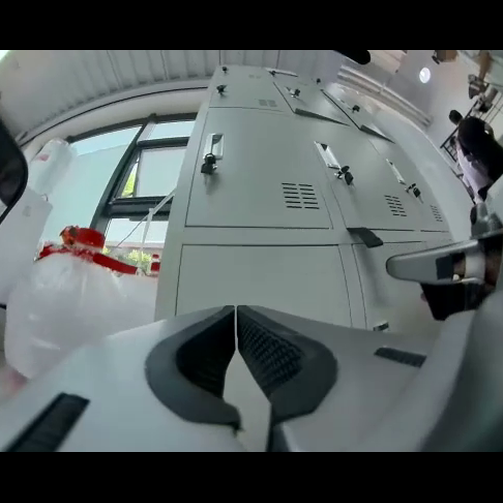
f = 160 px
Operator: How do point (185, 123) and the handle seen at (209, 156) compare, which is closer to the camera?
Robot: handle seen at (209, 156)
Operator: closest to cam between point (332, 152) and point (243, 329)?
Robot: point (243, 329)
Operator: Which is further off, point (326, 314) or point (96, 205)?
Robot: point (96, 205)
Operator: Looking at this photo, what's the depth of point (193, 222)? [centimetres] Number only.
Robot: 23.6
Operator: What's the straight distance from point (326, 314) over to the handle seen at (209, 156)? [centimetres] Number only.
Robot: 32.9
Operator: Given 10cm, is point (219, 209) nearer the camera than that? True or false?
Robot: False
